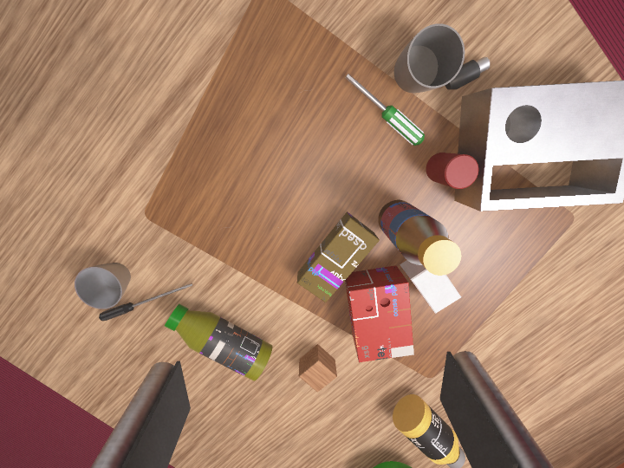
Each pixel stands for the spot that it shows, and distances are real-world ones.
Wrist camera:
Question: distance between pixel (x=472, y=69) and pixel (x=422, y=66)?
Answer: Approx. 4.9cm.

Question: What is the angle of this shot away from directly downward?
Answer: Approx. 16 deg.

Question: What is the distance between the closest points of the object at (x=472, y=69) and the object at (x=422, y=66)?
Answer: Approx. 0.8cm.

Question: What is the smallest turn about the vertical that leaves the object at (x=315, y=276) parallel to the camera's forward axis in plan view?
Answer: Approx. 40 deg.

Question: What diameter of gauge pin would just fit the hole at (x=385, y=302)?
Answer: Approx. 1.2cm.

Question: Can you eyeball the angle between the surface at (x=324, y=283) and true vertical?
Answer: Approx. 90 deg.

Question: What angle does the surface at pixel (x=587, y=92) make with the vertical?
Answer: Approx. 90 deg.

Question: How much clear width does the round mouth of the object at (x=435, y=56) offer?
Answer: Approx. 4.7cm.

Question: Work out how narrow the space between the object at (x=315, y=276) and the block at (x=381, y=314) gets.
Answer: Approx. 0.5cm.

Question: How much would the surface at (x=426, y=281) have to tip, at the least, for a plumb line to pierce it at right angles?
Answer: Approx. 0 deg.

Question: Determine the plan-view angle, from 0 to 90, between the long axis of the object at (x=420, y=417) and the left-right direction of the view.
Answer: Approx. 48 deg.

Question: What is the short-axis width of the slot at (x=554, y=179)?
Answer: Approx. 3.4cm.

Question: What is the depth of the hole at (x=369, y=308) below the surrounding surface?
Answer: Approx. 0.3cm.

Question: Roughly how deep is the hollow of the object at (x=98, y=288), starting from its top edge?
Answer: Approx. 3.3cm.

